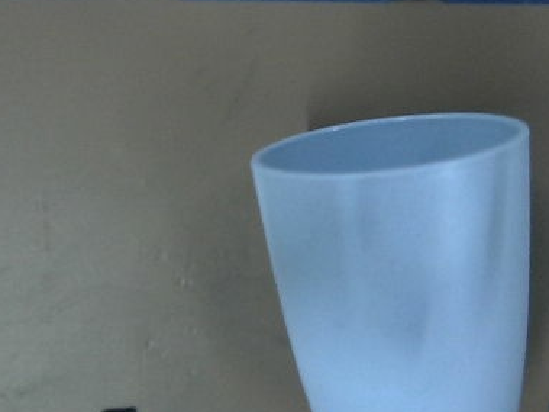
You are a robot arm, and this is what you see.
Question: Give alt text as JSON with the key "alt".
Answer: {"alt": "Light blue tumbler on a grey-brown surface"}

Question: Depth check: which is nearer the camera, point <73, 269> or point <330, 321>?
Answer: Point <330, 321>

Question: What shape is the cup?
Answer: It is a round tumbler that gets narrower away from its rim.

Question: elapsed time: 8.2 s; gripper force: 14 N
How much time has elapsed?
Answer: 8.2 seconds

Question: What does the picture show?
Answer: A plain light blue cup stands against a dull grey-brown surface, with a strip of blue along the top edge of the view.

Question: How much is the distance from point <359, 241> to the cup at <403, 321>?
Answer: 24 millimeters

